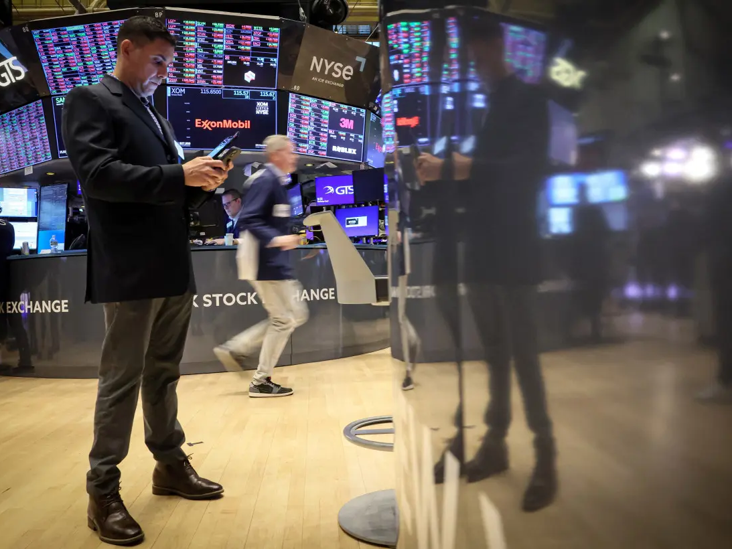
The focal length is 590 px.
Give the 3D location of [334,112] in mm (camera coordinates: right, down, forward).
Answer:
(-356, -1820, 6634)

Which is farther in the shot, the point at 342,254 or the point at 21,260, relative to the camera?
the point at 21,260

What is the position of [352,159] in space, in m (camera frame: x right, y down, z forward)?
(-0.16, -1.37, 7.04)

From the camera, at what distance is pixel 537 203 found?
0.64 m

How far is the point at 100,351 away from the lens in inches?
183

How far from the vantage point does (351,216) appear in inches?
291

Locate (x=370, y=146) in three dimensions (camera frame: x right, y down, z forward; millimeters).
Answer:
(56, -1568, 7258)

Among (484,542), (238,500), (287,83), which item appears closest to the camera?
(484,542)

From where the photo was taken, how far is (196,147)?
235 inches

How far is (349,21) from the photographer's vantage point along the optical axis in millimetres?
10191

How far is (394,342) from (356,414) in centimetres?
215

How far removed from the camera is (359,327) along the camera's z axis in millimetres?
5379

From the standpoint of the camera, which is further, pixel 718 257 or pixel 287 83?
pixel 287 83

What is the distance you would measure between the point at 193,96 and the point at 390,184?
5.35 meters

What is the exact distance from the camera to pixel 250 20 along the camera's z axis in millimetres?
5777

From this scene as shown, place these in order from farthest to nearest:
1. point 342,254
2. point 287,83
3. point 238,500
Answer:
1. point 287,83
2. point 342,254
3. point 238,500

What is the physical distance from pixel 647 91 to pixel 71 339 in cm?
478

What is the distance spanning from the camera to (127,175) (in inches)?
64.1

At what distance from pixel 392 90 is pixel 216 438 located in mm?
2177

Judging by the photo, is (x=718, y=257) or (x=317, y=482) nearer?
(x=718, y=257)

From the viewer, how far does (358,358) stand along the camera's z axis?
5.17 meters

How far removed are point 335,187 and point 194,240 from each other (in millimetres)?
2210

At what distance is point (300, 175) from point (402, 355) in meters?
7.27
